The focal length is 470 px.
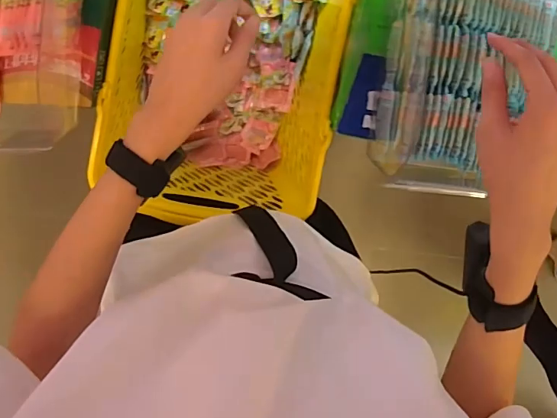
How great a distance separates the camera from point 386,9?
0.534 metres

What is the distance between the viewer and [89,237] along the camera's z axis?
1.202 feet

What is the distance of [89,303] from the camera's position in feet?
1.233

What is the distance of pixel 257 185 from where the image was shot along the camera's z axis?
729 mm

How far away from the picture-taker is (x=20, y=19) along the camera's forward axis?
431 mm

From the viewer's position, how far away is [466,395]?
15.40 inches

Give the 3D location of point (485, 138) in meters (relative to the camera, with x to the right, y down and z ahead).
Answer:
(0.153, -0.056, 0.326)

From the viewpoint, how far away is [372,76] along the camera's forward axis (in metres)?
0.563

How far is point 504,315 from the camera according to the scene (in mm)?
338

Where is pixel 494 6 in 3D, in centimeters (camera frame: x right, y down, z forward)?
(25.9, -25.6, 49.6)

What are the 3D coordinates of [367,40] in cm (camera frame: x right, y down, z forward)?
(10.7, -21.1, 55.0)

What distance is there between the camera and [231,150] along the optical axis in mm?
793
